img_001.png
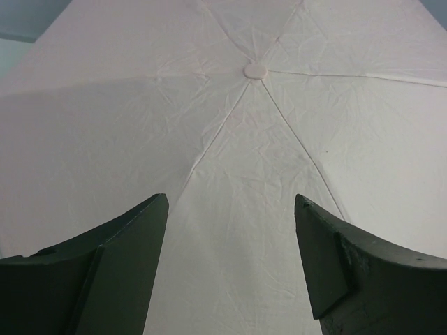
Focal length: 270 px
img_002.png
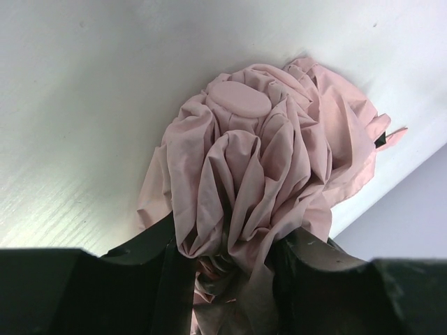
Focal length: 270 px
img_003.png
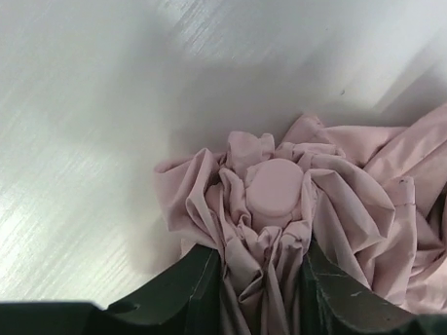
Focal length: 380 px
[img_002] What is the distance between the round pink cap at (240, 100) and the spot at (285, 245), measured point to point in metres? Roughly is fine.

0.06 m

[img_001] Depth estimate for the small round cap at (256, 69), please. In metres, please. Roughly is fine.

0.27 m

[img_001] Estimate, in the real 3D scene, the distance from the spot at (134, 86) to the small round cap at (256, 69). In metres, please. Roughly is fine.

0.13 m

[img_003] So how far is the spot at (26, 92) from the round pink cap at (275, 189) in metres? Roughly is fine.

0.08 m

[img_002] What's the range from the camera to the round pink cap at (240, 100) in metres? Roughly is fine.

0.11 m

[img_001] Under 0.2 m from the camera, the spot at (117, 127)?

No

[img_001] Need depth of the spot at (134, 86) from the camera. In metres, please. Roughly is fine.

0.28 m

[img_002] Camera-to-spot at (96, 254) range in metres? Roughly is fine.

0.17 m

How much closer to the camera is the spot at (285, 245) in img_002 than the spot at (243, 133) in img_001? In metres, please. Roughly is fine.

0.17 m

